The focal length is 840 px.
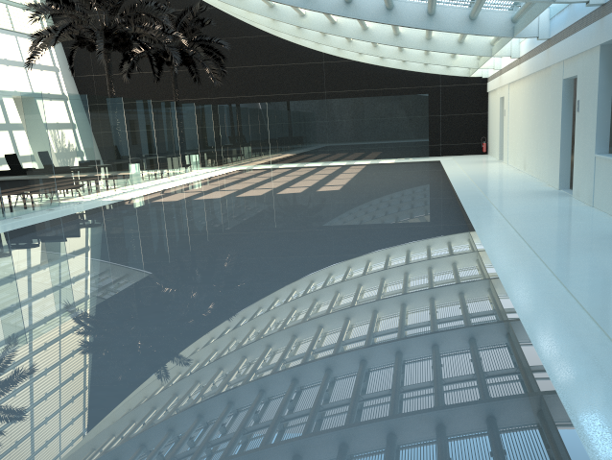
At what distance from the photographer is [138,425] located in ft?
15.9

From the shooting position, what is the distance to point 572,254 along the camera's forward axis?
988cm

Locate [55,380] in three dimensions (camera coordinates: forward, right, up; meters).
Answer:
(5.93, -1.78, -1.06)

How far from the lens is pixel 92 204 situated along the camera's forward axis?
2206 cm

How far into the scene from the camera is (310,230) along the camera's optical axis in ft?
46.5

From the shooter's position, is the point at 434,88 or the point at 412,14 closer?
the point at 412,14

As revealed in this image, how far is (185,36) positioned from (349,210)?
2184 cm

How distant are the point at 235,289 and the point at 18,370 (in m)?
3.18

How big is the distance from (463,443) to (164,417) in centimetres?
184

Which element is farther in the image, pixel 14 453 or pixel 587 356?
pixel 587 356

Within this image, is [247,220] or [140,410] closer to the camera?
[140,410]

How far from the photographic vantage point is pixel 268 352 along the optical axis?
20.9ft

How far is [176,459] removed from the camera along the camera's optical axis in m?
4.27

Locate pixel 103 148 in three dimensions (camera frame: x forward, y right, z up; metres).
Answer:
(24.78, -5.66, 2.18)

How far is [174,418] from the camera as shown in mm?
4947

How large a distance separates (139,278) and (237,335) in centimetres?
349

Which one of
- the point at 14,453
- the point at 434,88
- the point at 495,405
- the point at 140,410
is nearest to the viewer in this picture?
the point at 14,453

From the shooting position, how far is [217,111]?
3893 centimetres

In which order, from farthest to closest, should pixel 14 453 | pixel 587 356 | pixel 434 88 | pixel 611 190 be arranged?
pixel 434 88, pixel 611 190, pixel 587 356, pixel 14 453

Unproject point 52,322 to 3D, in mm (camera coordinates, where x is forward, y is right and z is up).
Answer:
(7952, -2376, -861)

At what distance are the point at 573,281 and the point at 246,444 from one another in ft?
16.0

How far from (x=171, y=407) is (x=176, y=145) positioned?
27.5 m

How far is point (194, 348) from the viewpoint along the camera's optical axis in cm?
664
